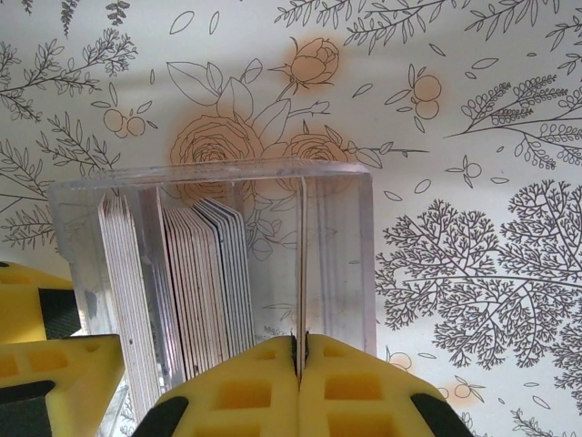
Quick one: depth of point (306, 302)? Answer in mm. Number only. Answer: 153
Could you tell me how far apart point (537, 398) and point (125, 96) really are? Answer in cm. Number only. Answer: 22.1
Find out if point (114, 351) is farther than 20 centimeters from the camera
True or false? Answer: false
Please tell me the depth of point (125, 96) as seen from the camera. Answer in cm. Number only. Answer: 15.0
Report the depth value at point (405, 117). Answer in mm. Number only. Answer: 139
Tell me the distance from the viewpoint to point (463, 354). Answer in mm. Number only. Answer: 154
